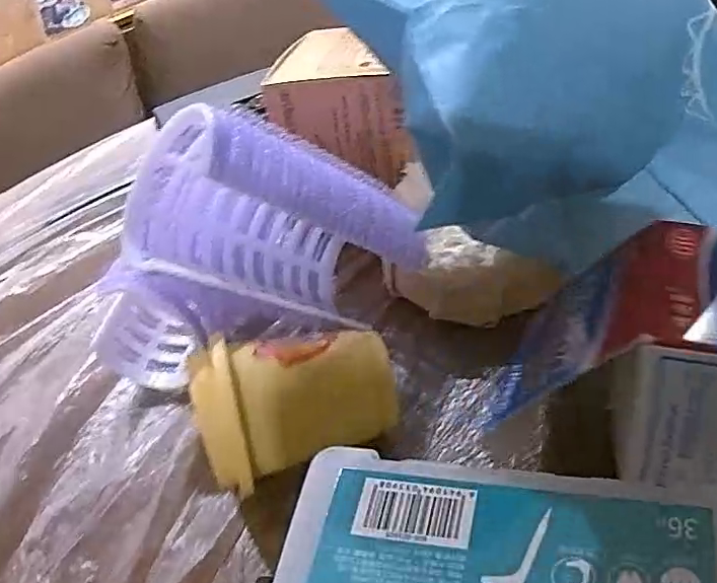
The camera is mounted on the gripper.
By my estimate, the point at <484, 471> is 9.7 centimeters from the camera.
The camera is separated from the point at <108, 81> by 129.6 centimeters.
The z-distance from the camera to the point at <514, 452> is 13.4 centimeters.
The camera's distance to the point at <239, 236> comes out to 14.4 centimeters.
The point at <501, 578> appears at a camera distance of 8.3 centimeters.
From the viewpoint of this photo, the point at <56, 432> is 16.2 centimeters away.
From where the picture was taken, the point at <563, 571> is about 8.1 centimeters away.
